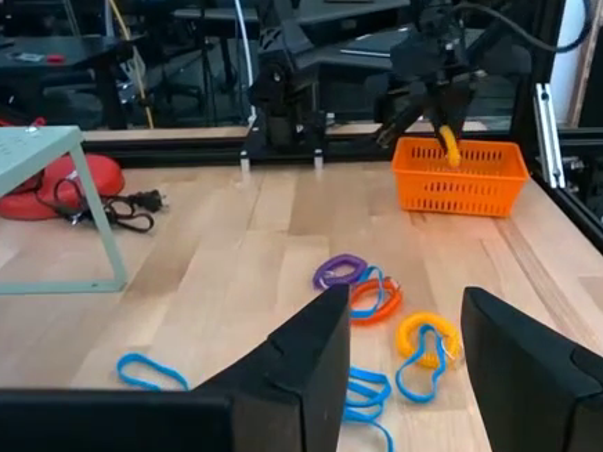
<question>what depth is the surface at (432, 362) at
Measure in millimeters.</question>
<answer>Roughly 310 millimeters.</answer>
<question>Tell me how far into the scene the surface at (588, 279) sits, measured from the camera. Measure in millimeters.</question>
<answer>Roughly 373 millimeters from the viewpoint.</answer>
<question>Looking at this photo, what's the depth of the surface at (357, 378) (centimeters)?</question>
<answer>Depth: 30.5 centimeters.</answer>
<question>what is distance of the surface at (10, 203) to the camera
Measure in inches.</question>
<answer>Depth: 22.0 inches.</answer>
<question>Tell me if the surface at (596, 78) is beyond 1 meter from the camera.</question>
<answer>Yes</answer>
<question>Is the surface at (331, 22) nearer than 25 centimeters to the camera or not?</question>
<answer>No</answer>
